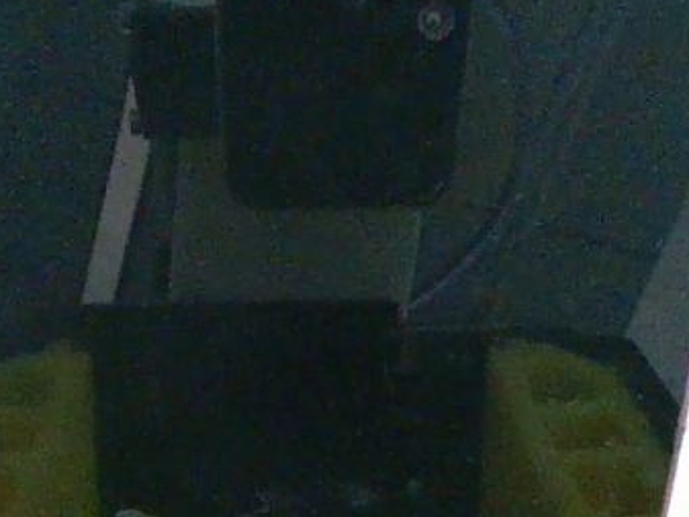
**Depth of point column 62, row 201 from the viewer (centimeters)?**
~7.2cm

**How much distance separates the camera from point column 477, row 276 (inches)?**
~3.1in

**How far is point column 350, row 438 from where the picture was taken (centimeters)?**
~8.0cm

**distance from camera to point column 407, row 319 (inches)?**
~3.1in

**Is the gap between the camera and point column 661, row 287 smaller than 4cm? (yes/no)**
no

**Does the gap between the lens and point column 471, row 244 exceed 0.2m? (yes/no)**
no

